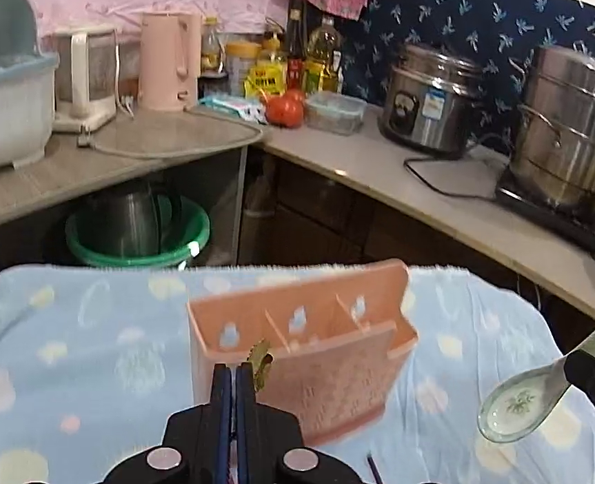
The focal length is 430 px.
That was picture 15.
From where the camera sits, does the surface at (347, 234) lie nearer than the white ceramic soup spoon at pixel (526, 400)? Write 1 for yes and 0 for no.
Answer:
0
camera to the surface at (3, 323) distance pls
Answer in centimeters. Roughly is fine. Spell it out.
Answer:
Thirty-nine centimetres
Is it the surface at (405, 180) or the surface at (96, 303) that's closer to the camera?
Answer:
The surface at (96, 303)
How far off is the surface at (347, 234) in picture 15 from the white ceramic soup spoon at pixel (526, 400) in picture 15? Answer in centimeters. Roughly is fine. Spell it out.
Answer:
Eighty-one centimetres
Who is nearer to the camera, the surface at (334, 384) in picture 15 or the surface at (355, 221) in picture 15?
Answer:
The surface at (334, 384) in picture 15
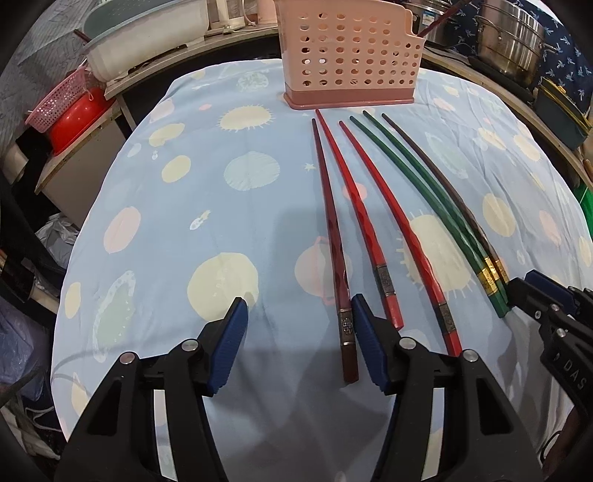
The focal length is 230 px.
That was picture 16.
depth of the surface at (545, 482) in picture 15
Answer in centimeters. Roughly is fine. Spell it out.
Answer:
Thirty-three centimetres
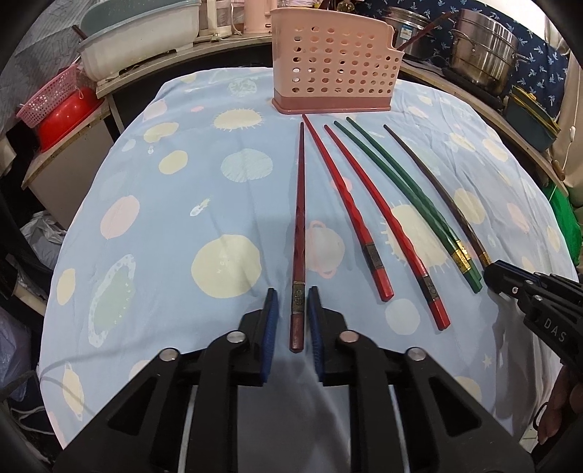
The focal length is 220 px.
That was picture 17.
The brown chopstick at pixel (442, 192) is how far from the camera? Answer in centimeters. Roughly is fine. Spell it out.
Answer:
Nineteen centimetres
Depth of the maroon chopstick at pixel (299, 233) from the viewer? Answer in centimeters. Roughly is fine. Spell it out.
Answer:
Sixteen centimetres
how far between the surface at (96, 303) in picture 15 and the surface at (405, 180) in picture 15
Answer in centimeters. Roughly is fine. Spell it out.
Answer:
Sixty-five centimetres
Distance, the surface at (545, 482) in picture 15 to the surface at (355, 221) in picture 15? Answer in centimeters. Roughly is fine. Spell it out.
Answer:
Seventy-three centimetres
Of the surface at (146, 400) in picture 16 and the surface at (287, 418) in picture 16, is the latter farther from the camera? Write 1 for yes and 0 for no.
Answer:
1
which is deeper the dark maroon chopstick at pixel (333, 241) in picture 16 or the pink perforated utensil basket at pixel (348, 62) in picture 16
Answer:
The pink perforated utensil basket
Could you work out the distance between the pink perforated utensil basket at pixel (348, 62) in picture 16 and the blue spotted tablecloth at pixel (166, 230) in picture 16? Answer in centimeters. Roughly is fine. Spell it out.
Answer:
Twenty-five centimetres
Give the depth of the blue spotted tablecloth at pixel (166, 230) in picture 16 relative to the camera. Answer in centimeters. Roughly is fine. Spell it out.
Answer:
Sixteen centimetres
